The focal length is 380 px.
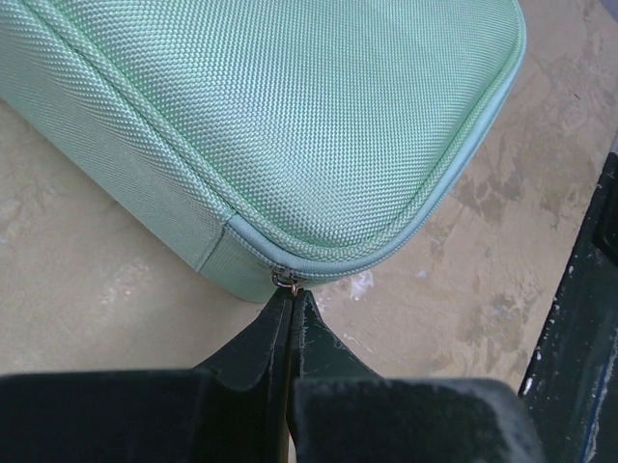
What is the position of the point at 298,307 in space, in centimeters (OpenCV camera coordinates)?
(-0.5, 2.3, 11.9)

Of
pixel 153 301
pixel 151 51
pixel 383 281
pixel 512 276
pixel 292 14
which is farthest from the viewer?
pixel 512 276

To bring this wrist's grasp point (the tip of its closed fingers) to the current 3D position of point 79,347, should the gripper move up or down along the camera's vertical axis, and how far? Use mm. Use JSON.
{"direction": "down", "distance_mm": 26}

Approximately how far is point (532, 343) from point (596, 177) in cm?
21.1

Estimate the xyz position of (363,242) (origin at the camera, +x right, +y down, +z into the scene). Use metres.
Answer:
(0.018, 0.003, 0.138)

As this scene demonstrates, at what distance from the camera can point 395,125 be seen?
16.3 cm

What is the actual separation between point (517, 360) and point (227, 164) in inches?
9.96

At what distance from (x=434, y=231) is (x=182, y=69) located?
0.664 ft

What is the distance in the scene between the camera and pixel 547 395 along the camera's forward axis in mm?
267

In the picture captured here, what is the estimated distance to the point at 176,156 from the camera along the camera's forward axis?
12.4 cm

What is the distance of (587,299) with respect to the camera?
0.313m

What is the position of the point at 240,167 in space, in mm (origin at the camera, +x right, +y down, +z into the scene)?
(-25, -23, 127)

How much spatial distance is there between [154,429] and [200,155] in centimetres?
10.6

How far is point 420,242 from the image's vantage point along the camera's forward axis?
0.860ft

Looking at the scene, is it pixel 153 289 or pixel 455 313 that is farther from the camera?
pixel 455 313

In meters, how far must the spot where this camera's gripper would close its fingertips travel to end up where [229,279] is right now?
0.036

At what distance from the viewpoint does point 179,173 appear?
12.5 centimetres

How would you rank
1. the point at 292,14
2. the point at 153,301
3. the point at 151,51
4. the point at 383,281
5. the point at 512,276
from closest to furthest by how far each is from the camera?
the point at 151,51
the point at 292,14
the point at 153,301
the point at 383,281
the point at 512,276

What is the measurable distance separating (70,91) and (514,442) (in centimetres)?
15.4

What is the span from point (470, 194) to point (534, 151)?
0.106 metres

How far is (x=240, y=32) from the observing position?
0.461ft

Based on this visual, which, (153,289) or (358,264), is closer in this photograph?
(358,264)

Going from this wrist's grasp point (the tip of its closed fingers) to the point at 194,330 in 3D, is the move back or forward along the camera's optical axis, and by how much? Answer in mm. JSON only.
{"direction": "forward", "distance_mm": 40}

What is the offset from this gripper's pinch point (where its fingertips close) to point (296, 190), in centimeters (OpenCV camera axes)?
(0.2, -4.0, -1.8)

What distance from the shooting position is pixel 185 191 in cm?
12.8

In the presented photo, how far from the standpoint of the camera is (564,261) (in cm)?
32.1
